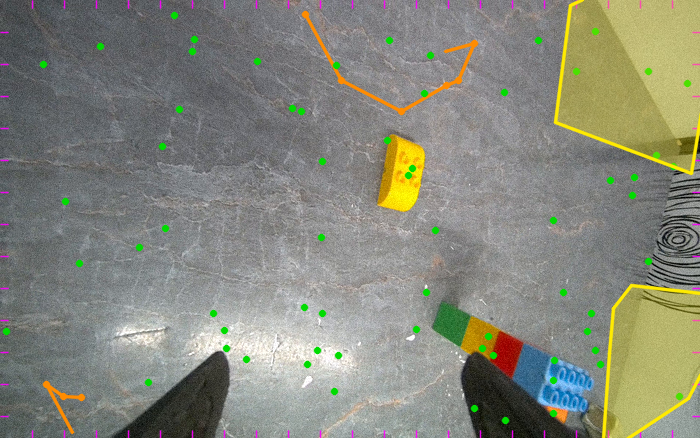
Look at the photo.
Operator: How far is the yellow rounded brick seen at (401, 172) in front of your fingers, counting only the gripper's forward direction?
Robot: 5.8 in
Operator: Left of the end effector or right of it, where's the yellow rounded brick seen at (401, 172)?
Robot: right
